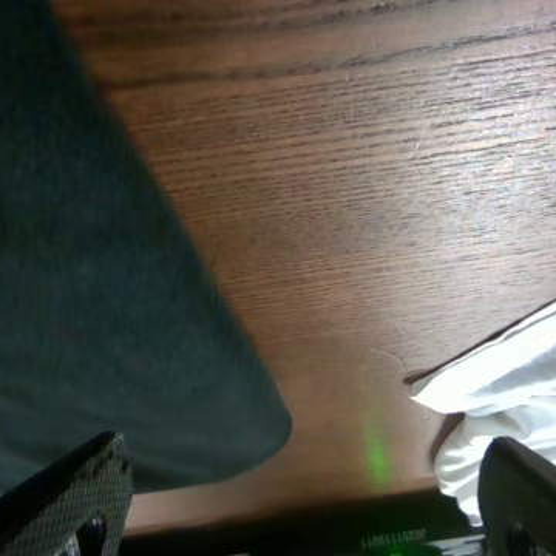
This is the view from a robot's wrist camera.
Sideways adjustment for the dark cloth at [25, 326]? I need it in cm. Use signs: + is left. 9.6
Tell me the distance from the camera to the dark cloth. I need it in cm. 17.0
